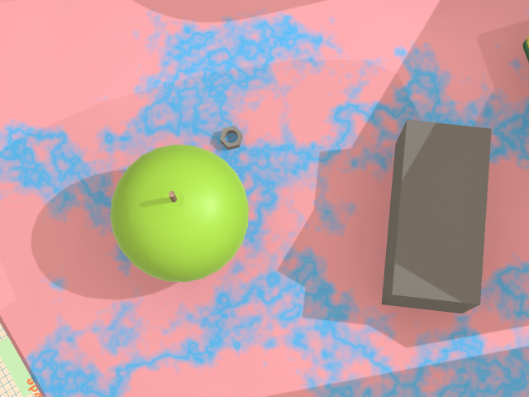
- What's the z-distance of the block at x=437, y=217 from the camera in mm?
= 408
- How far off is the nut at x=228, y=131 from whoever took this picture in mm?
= 453
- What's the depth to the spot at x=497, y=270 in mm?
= 441
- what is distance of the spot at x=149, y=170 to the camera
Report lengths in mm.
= 399
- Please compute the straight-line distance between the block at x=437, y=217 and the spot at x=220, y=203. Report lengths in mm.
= 95
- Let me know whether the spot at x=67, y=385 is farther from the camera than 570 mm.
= No.
